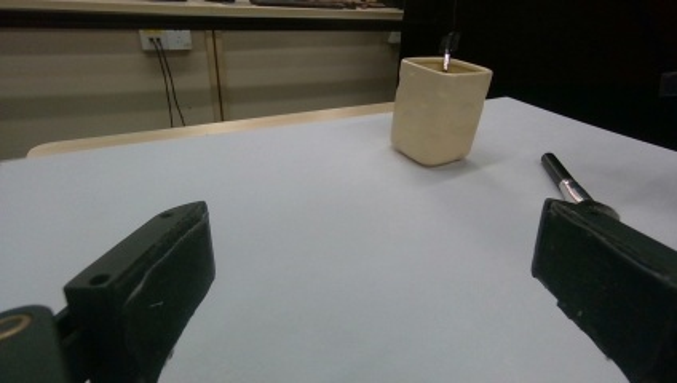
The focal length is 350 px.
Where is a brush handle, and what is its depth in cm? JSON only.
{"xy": [564, 181], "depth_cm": 37.4}
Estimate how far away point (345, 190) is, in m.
0.351
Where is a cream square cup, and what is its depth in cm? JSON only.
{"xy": [438, 110], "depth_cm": 36.8}
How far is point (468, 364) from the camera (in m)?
0.197
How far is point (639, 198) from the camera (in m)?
0.379
